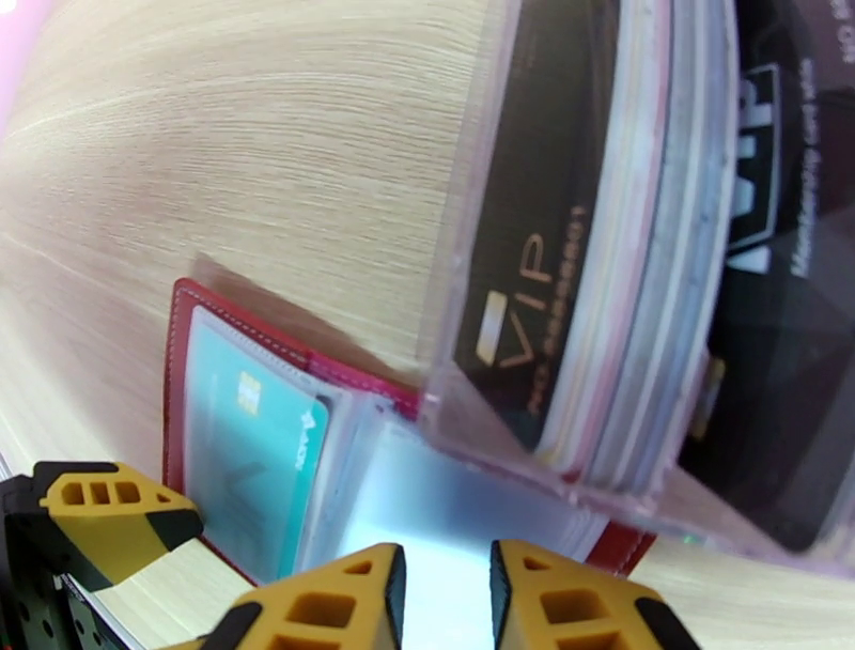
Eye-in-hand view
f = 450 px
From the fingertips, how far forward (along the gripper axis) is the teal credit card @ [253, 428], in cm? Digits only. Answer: 3.5
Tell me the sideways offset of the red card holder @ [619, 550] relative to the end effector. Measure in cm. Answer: right 3.9
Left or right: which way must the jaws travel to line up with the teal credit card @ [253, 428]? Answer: left
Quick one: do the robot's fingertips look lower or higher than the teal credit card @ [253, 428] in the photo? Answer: lower
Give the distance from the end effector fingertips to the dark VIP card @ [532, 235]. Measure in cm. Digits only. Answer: 7.1
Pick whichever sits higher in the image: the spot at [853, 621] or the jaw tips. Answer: the jaw tips
